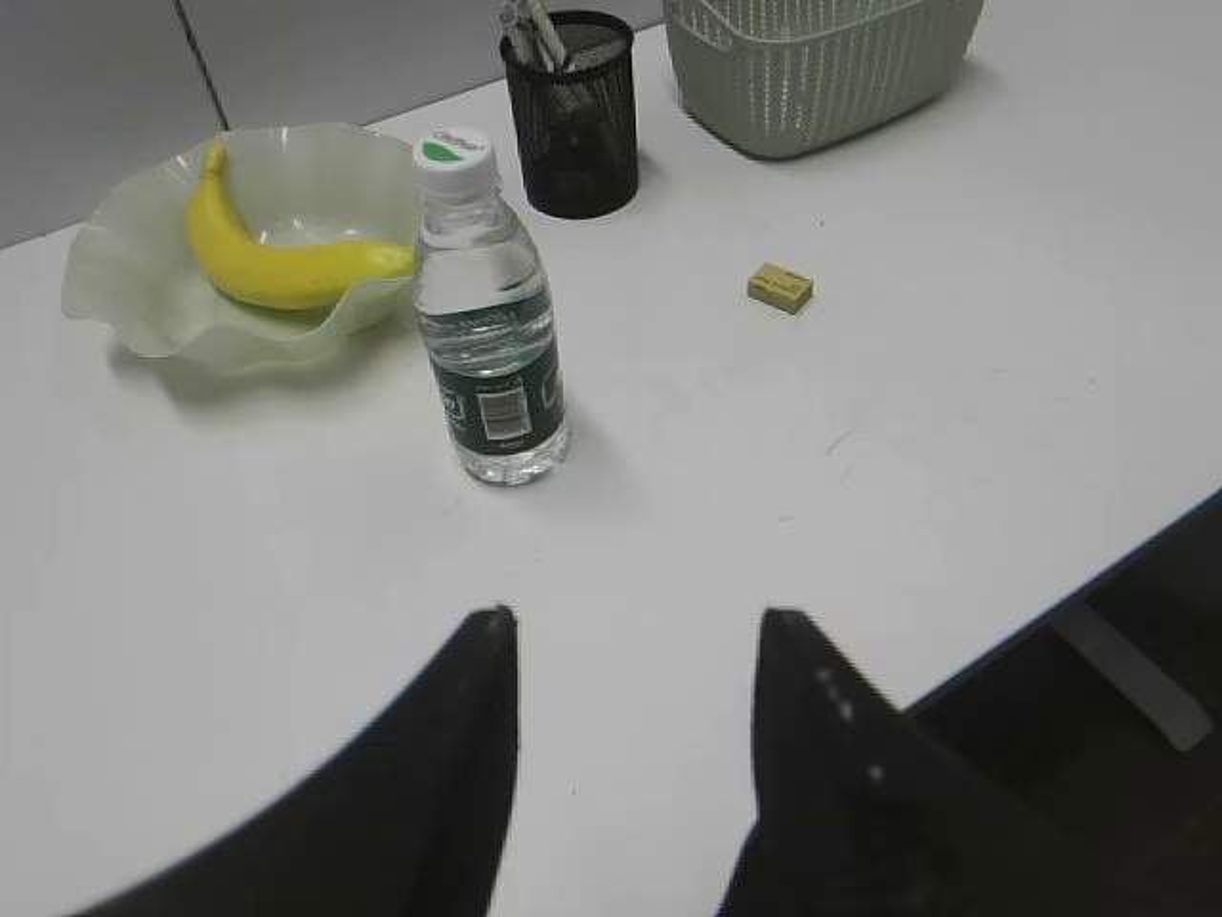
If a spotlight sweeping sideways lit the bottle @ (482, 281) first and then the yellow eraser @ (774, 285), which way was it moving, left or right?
right
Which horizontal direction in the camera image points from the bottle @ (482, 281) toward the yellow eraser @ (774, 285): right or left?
right
